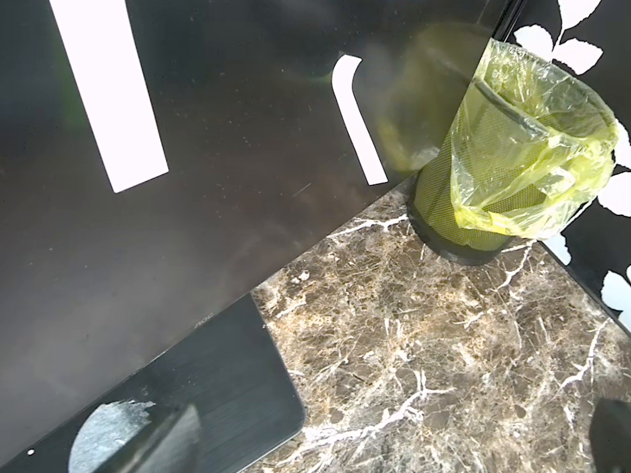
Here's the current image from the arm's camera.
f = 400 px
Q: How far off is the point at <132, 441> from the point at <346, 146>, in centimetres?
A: Approximately 22.7 centimetres
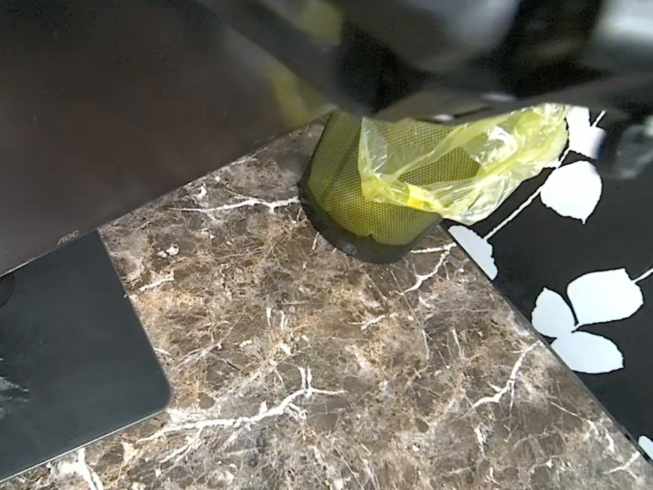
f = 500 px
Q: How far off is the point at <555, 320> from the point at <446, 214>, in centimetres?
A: Approximately 38.2 centimetres
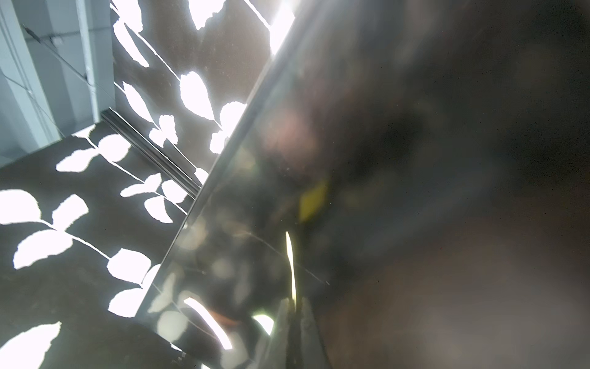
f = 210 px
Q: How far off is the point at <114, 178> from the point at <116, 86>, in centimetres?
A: Approximately 24.8 centimetres
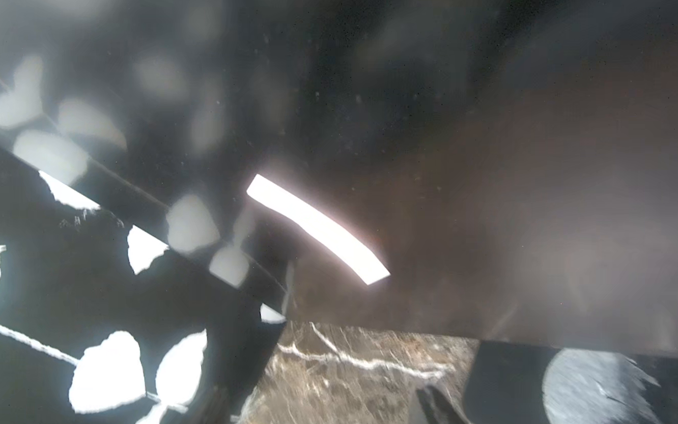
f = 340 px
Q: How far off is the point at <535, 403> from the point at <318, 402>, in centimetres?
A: Approximately 26.5 centimetres
